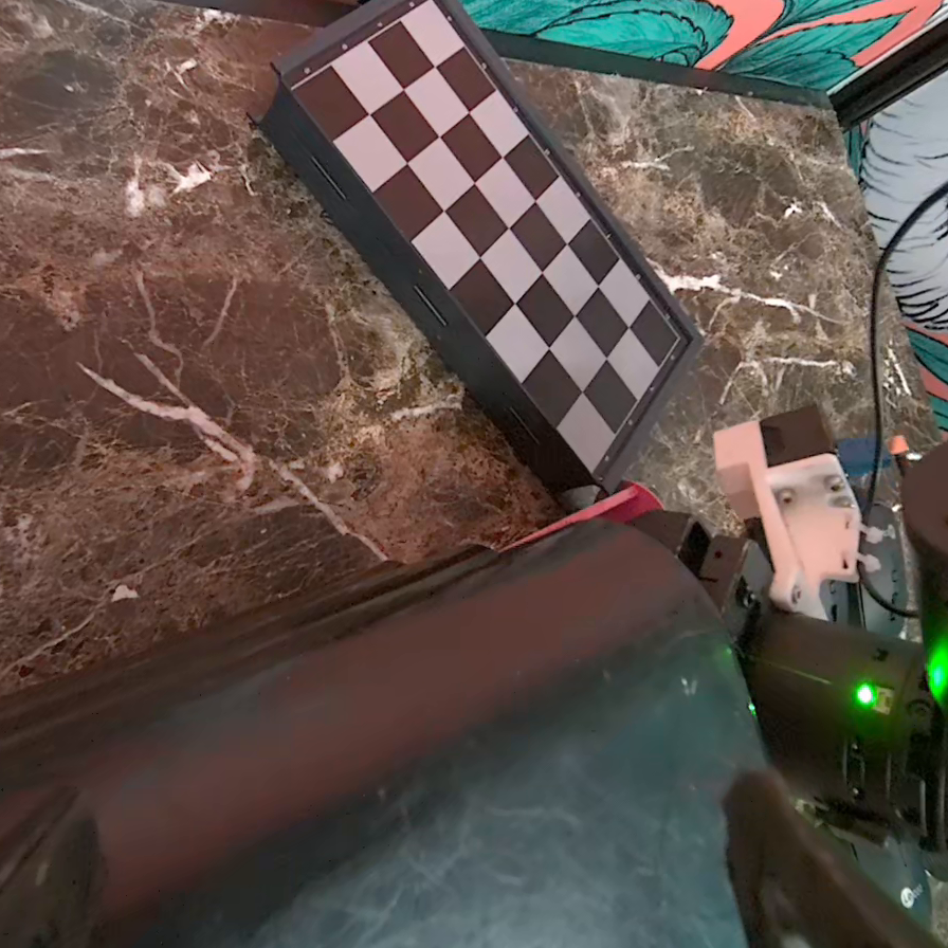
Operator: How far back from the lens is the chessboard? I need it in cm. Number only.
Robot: 35.0
